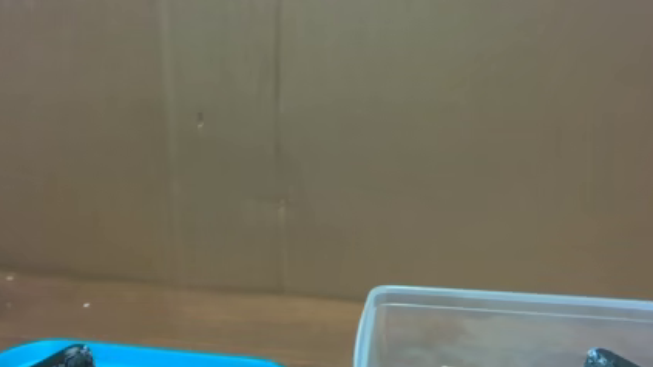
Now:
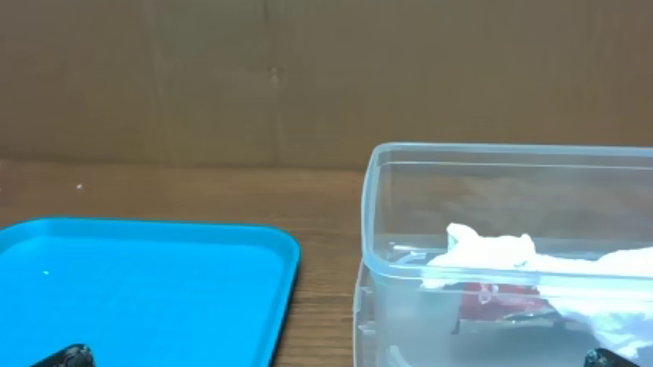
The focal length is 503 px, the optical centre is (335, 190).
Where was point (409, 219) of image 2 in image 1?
[403, 358]
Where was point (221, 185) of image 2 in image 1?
[223, 311]
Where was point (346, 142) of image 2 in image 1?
[346, 273]
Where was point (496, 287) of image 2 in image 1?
out of view
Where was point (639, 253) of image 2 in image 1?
out of view
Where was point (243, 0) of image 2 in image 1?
[257, 141]
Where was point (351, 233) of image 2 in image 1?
out of view
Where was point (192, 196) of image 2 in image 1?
[194, 321]
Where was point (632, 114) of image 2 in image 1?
[618, 258]
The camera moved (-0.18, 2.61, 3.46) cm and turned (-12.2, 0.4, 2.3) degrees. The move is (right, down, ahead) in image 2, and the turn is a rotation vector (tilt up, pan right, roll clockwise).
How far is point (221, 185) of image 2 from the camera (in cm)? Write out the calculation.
Same point in image 1: (223, 311)
Lens distortion: small
Without the rotation = (223, 311) rotated by (12.2, -0.4, -2.3) degrees = (225, 206)
Shift in y = 206 - 185 = 21 px
Pixels from centre = 206 - 190 = 16 px
Depth = (focal length · move down - pixels from centre · move ahead) / shift = (503 · 2.61 - 16 · 3.46) / 21 = (1312.83 - 55.36) / 21 = 1257.47 / 21 = 59.9 cm
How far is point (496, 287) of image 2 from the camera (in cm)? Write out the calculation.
Same point in image 1: out of view, so can't triangulate
Estimated depth ≈ 26.5 cm
